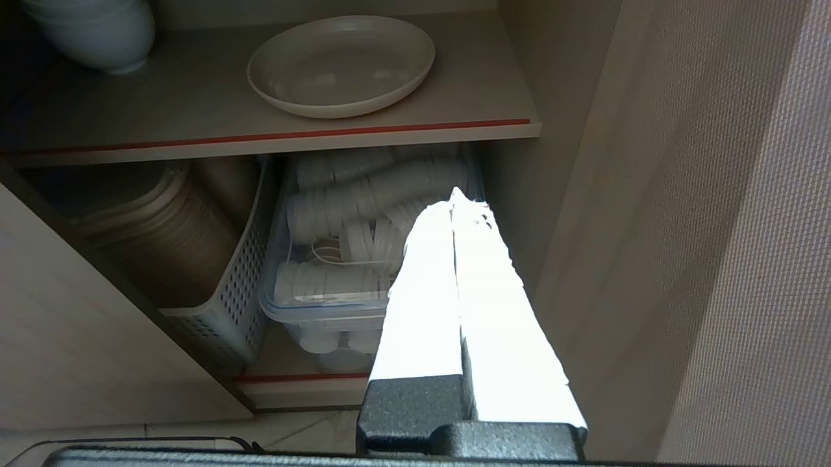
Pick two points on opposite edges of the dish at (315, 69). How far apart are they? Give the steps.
Real size: about 19.9 cm
Opposite edges: (247, 76), (434, 58)
Apparent size = sqrt((434 - 247)^2 + (76 - 58)^2) = 188 px
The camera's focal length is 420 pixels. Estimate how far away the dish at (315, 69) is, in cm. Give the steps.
Depth = focal length * real size / apparent size = 420 * 19.9 / 188 = 44.5 cm
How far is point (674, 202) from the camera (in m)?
0.203
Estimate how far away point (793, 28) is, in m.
0.135
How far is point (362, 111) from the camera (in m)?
0.405
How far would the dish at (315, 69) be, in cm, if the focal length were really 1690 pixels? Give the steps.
Depth = focal length * real size / apparent size = 1690 * 19.9 / 188 = 178.9 cm
